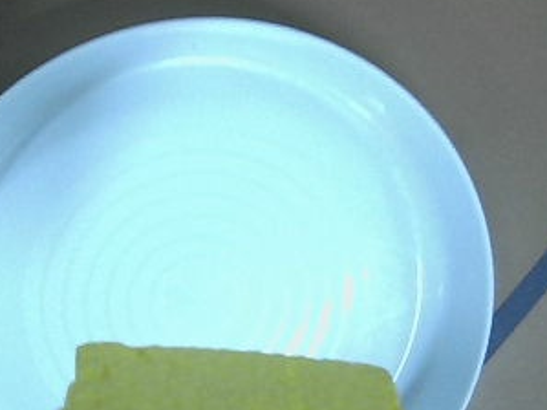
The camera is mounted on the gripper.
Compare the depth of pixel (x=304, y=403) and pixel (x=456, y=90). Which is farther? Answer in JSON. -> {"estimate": "pixel (x=456, y=90)"}
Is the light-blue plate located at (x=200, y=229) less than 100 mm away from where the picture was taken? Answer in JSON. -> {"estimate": false}
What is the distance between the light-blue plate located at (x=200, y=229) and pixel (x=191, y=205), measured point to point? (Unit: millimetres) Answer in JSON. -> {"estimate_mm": 8}
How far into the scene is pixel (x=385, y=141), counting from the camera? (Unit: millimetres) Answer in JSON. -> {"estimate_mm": 272}
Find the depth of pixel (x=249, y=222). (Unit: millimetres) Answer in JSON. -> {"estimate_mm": 272}
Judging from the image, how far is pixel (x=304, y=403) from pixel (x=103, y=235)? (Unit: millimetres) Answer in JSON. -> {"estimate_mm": 142}
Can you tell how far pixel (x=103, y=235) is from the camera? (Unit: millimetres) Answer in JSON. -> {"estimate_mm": 262}
